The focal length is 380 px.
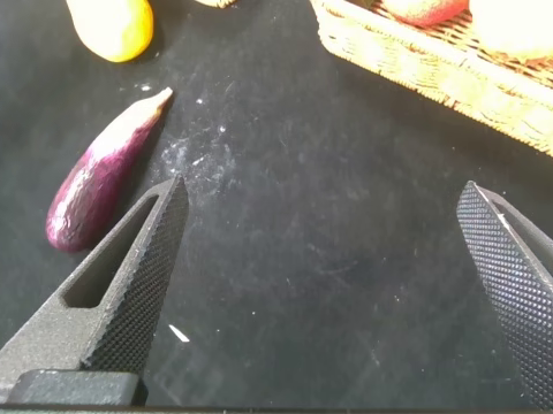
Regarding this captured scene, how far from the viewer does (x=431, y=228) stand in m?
0.261

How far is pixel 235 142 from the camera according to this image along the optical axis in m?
0.328

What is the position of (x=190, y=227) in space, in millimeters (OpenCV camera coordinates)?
(-74, 18, 329)

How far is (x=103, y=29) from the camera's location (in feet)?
1.120

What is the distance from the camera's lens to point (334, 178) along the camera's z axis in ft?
0.959

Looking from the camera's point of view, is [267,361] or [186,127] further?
[186,127]

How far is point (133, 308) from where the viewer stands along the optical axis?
8.7 cm

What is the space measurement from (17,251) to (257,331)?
0.275 meters

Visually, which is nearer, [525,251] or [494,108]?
[525,251]

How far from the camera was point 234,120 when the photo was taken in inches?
13.09

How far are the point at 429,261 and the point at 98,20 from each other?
0.345m

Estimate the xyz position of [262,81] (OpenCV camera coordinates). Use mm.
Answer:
(-12, -111, 330)

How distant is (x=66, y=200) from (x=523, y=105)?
13.87 inches

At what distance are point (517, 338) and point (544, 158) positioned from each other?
8.15 inches

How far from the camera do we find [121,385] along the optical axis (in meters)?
0.064

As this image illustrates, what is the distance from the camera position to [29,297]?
0.378 meters

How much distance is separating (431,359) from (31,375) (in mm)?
245

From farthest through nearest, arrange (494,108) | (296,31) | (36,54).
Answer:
(36,54) → (296,31) → (494,108)

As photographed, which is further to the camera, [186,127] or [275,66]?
[186,127]

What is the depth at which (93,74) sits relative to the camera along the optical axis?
1.317ft

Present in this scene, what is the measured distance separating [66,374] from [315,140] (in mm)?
260

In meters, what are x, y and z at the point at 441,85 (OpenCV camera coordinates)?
(0.114, -0.084, 0.252)

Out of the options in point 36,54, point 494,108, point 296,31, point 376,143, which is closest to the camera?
point 494,108
